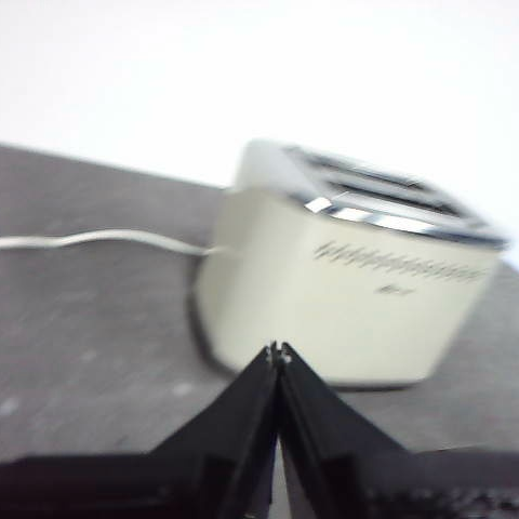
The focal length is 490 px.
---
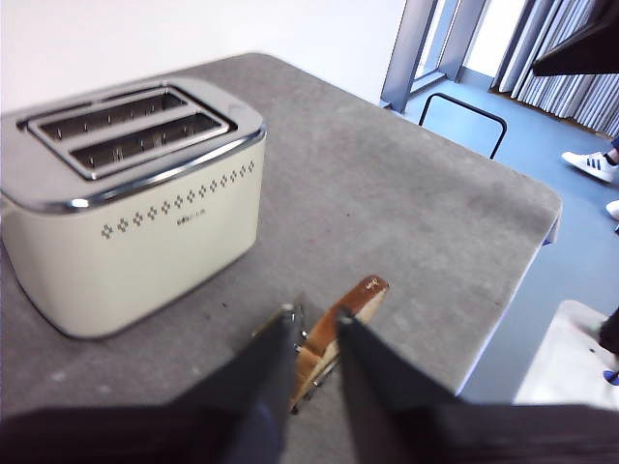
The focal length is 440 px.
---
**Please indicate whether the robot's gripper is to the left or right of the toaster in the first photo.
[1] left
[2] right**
[1]

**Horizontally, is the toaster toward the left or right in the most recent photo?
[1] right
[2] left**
[2]

